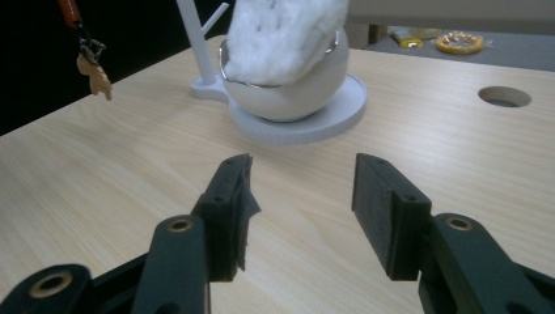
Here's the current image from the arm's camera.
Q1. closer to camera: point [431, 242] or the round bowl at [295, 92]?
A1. Point [431, 242] is in front.

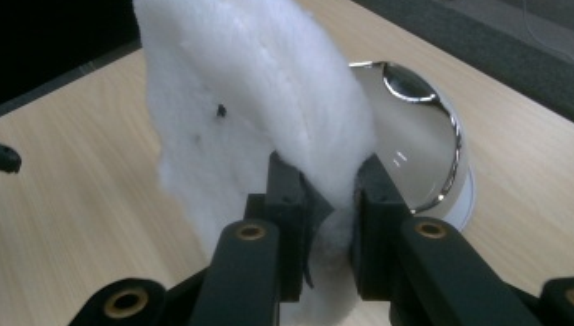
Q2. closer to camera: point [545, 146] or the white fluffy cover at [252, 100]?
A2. The white fluffy cover at [252, 100] is in front.

